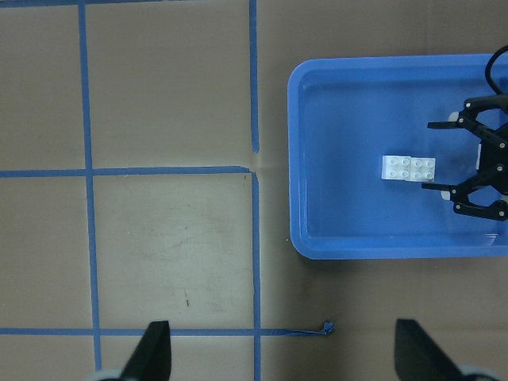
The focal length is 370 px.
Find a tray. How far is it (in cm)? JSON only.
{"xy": [359, 110], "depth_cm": 49.8}
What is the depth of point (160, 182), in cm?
50.9
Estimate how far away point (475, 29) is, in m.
0.470
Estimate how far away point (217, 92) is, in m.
0.495
